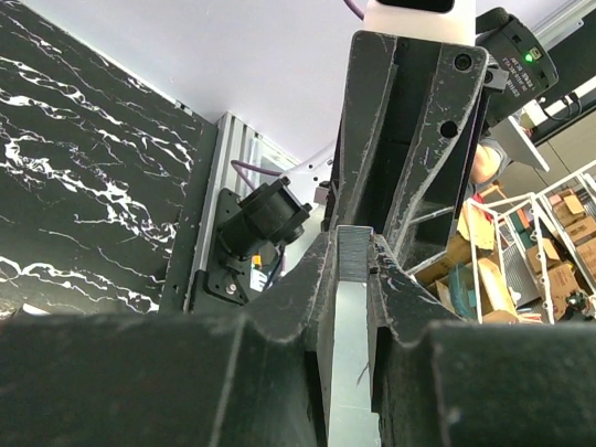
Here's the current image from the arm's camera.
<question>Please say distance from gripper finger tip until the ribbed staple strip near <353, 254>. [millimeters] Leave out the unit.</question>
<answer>5</answer>
